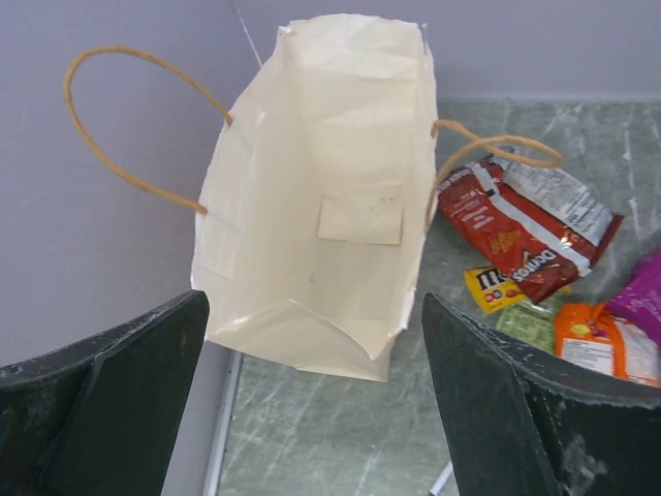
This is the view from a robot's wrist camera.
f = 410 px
The green packet - right of the hand or not? Answer in JSON.
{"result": true}

Along the line the hand is pointing, how far ahead of the fingertips does the green packet lie? (in centimetres) Answer in JSON.
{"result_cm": 17.9}

